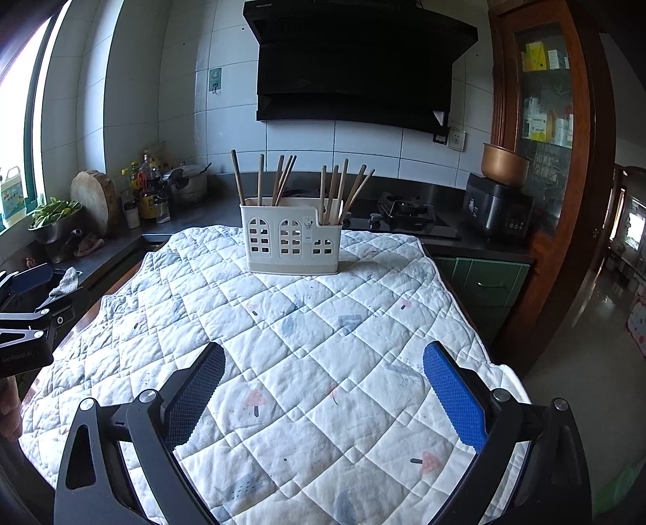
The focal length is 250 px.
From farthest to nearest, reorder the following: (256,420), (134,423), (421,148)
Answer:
1. (421,148)
2. (256,420)
3. (134,423)

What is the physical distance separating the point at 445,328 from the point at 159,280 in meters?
0.586

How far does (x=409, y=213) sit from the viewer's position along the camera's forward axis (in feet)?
3.095

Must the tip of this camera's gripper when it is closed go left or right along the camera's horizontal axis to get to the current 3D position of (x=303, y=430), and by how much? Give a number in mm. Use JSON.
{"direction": "left", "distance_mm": 22}

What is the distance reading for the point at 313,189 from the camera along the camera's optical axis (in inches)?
42.20

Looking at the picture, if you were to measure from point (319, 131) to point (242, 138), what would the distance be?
0.391m

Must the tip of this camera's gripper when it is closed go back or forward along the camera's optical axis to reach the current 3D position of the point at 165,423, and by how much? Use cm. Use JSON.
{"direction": "back", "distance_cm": 7.3}

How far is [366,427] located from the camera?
24.0 centimetres

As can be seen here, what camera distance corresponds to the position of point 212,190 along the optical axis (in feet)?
3.883

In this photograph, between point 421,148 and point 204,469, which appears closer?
point 204,469

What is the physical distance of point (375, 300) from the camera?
447 millimetres

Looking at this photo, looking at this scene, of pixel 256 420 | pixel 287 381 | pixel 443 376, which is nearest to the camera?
pixel 443 376

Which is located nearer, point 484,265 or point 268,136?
point 484,265

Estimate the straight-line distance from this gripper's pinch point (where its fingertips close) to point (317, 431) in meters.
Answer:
0.172

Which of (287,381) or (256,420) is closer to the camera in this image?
(256,420)

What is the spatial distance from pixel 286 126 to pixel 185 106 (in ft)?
1.987

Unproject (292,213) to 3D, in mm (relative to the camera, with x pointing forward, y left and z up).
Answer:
(447, 54, 114)

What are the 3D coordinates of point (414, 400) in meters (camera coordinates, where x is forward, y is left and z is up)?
(0.269, -0.117, -0.157)

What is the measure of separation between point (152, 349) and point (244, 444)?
0.213 meters

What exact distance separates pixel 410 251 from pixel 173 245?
66.4 cm

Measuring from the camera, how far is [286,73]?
83.2cm

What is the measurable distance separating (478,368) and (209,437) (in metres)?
0.366

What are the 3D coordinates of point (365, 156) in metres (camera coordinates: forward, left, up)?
(1.120, -0.215, 0.586)

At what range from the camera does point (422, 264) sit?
562mm

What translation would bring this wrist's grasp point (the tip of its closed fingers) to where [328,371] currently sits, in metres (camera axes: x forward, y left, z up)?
(0.183, -0.007, -0.091)

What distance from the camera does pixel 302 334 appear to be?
368mm

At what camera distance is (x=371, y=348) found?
0.348m
